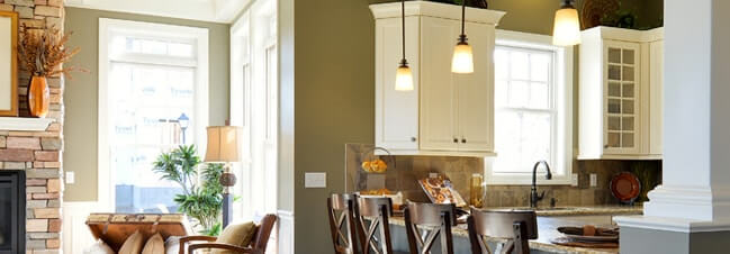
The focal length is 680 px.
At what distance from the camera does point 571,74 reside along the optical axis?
6.17m

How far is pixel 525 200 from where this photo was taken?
595 cm

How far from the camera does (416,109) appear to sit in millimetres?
5035

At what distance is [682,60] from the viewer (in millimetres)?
2523

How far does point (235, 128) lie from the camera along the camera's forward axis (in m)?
5.90

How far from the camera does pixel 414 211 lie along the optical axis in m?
3.20

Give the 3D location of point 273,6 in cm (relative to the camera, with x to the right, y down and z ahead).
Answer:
(-79, -105, 589)

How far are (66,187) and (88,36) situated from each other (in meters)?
1.48

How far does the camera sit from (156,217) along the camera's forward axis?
495cm

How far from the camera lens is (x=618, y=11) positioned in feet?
20.4

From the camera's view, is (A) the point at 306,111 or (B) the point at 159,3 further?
(B) the point at 159,3

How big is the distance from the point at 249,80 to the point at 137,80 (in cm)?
130

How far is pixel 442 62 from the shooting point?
5.14 meters

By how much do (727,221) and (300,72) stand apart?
3.18 metres

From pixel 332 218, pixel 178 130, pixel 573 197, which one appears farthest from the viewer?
pixel 178 130

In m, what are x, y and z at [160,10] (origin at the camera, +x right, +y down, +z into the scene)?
(-2.10, -1.20, 6.99)

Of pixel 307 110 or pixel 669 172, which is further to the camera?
pixel 307 110

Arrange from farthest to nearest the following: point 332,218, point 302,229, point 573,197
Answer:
point 573,197
point 302,229
point 332,218

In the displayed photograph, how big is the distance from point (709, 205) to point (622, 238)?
0.33 metres

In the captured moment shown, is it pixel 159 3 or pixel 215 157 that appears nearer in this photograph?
pixel 215 157

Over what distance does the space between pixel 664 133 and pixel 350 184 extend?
2.87 m

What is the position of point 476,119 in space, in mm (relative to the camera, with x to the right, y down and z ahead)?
(869, -57, 5309)

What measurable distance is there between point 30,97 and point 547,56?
444 centimetres
